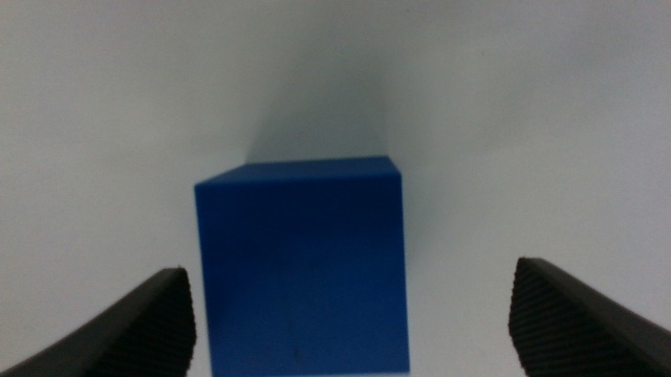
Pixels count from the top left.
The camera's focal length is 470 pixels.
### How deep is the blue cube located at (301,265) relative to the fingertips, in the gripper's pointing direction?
about 0.7 cm

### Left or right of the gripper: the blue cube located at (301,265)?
left

